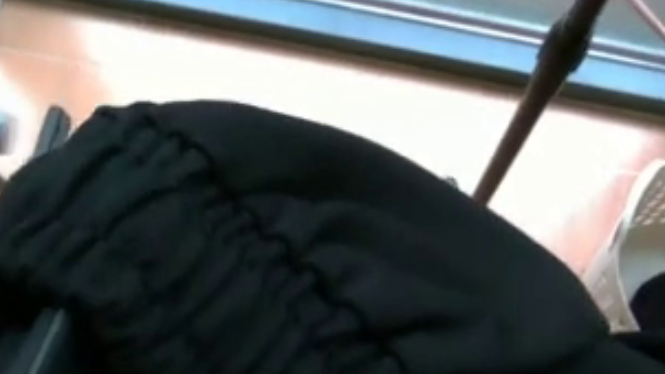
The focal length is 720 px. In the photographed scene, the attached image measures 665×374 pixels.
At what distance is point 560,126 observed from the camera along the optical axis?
1378mm

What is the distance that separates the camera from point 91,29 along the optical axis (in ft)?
4.701

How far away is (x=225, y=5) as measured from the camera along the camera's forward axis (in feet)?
4.590

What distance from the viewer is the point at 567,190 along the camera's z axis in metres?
1.330

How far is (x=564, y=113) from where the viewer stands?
1389 millimetres

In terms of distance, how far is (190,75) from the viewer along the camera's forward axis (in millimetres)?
1401

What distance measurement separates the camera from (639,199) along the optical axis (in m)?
0.913

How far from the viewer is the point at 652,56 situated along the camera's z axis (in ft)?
4.501
